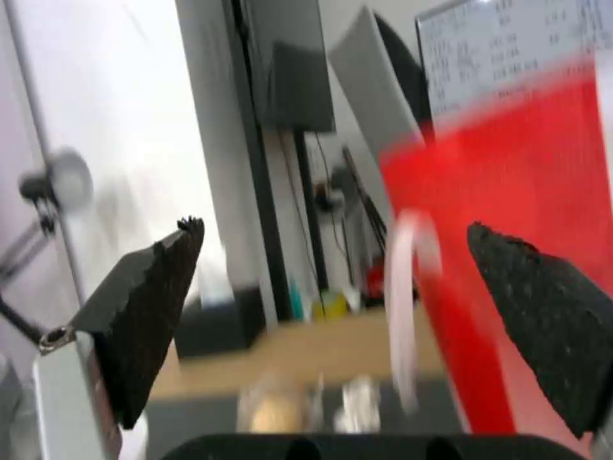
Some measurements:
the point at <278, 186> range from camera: 49in
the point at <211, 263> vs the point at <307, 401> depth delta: 12in
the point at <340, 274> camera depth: 73in
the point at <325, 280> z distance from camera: 60in
